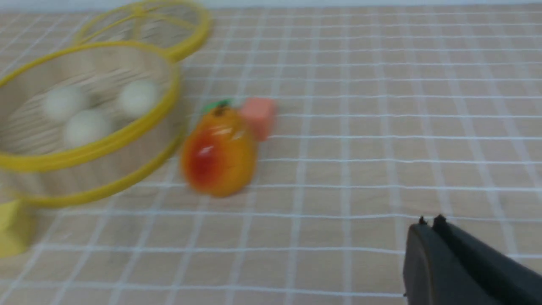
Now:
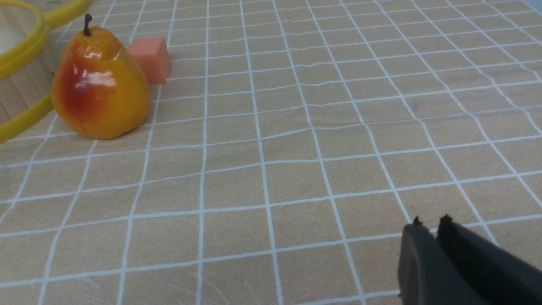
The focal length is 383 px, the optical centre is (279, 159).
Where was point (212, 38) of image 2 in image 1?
[312, 92]
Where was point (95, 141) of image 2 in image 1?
[205, 198]
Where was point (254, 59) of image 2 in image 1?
[349, 122]
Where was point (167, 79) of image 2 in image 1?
[270, 136]
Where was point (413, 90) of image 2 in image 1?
[507, 185]
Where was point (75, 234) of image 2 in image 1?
[187, 292]
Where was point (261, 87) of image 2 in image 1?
[352, 157]
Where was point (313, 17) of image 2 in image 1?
[415, 77]
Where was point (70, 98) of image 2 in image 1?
[192, 168]
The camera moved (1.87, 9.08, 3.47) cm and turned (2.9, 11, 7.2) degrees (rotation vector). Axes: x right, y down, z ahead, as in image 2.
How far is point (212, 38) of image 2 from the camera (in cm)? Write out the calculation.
In image 1: (312, 92)
Lens distortion: small
Corrected for the turn = (312, 92) rotated by (-2.9, -11, -7.2) degrees = (231, 113)
Shift in y = 113 - 38 = 75 px
Pixels from centre = 113 - 159 = -46 px
Depth = (focal length · move down - pixels from centre · move ahead) / shift = (383 · 9.08 - (-46) · 3.47) / 75 = (3477.64 - (-159.62)) / 75 = 3637.26 / 75 = 48.5 cm
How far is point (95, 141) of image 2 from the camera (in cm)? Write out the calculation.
In image 1: (205, 198)
Lens distortion: small
Corrected for the turn = (205, 198) rotated by (-2.9, -11, -7.2) degrees = (131, 235)
Shift in y = 235 - 141 = 94 px
Pixels from centre = 235 - 159 = 76 px
Depth = (focal length · move down - pixels from centre · move ahead) / shift = (383 · 9.08 - 76 · 3.47) / 94 = (3477.64 - 263.72) / 94 = 3213.92 / 94 = 34.2 cm
